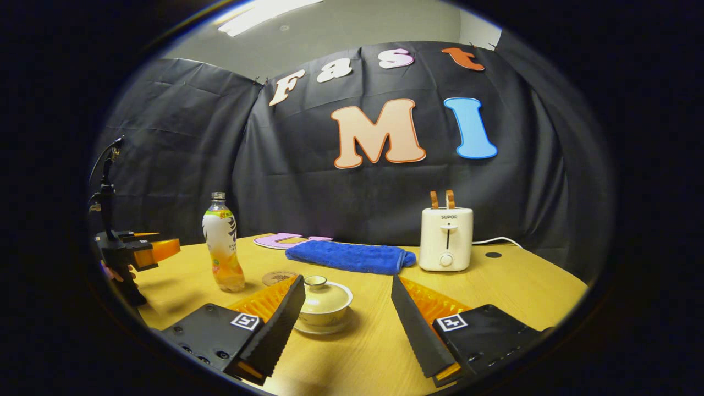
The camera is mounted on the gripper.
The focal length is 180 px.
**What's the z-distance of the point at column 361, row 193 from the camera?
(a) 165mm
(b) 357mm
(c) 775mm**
(c) 775mm

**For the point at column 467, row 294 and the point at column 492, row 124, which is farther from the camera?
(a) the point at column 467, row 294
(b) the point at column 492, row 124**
(b) the point at column 492, row 124

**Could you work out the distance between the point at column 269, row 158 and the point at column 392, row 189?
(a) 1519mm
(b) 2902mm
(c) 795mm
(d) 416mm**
(c) 795mm

